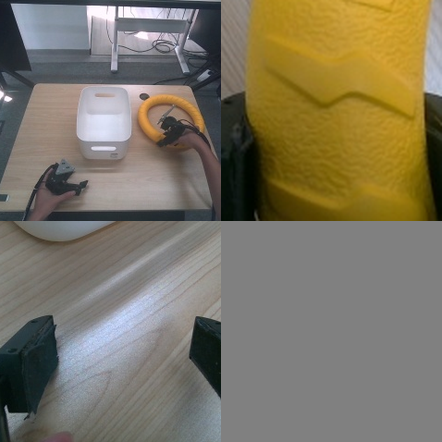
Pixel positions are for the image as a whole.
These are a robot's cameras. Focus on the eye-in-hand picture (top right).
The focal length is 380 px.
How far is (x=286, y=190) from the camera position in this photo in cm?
7.7

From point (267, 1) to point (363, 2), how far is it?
19mm

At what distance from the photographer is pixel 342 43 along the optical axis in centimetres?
7.3

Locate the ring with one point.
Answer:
[339,134]

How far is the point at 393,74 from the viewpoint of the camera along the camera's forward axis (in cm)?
7.6

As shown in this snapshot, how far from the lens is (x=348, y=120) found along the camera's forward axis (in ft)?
0.24

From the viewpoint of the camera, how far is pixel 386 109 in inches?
2.97

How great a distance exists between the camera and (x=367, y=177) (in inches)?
2.93

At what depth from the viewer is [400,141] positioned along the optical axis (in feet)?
0.25

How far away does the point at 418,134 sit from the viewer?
0.08 m

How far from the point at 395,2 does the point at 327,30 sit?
1.5 centimetres

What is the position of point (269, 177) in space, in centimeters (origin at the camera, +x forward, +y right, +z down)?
(7.9, -1.3, 1.4)

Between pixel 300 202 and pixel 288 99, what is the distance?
0.02 m

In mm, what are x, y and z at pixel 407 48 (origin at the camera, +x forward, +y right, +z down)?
(77, 15, -13)
